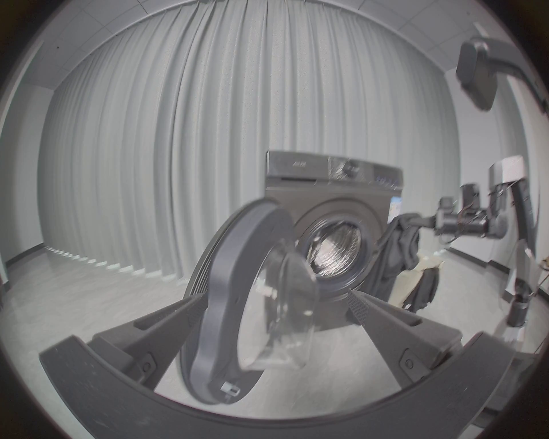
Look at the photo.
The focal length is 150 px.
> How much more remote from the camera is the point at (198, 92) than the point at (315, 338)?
roughly 15.1 cm
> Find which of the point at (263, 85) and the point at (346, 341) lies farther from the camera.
the point at (263, 85)
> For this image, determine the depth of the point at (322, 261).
roughly 88.2 cm
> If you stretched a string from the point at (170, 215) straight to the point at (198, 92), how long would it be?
roughly 89.6 cm
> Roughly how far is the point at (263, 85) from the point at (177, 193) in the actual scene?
roughly 96.7 cm
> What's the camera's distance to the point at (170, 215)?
roughly 92.3 cm
